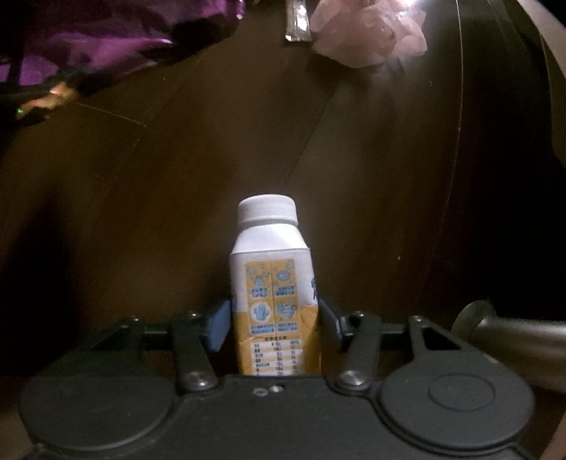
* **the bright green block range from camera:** No bright green block in view
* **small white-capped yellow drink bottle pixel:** 274,283
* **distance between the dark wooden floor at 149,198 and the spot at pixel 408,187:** 23 centimetres
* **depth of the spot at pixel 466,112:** 24 centimetres
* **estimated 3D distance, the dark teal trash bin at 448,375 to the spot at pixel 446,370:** No dark teal trash bin in this image
